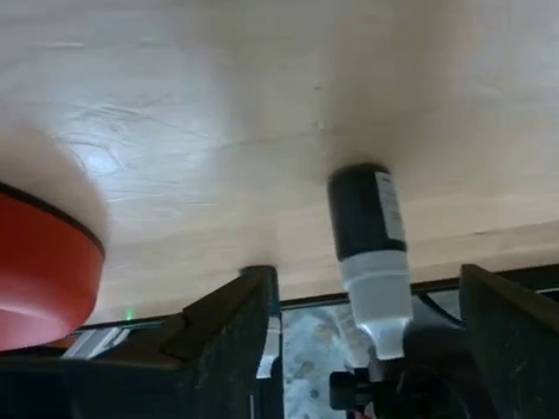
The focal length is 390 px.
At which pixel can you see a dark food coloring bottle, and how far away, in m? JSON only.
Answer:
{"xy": [364, 227], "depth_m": 0.094}

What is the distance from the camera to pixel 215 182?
4.16 inches

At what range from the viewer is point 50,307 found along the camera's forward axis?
12.0 centimetres

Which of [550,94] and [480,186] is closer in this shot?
[550,94]

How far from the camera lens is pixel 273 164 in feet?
0.326

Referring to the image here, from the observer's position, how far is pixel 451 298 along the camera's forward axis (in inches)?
10.46

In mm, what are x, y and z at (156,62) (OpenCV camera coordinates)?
(-20, -24, 66)

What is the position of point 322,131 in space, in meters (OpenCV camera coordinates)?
(0.010, -0.018, 0.088)

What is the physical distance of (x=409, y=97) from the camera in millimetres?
79

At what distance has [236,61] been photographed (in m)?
0.067

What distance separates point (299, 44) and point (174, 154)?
4.1 centimetres

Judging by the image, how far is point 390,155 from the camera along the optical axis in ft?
0.326

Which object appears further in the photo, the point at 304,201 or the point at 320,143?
the point at 304,201

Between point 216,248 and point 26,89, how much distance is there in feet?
0.302

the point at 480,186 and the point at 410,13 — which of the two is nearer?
the point at 410,13

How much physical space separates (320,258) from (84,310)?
0.317 ft

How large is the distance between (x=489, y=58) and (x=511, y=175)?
0.197 ft

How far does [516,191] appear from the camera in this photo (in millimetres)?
127
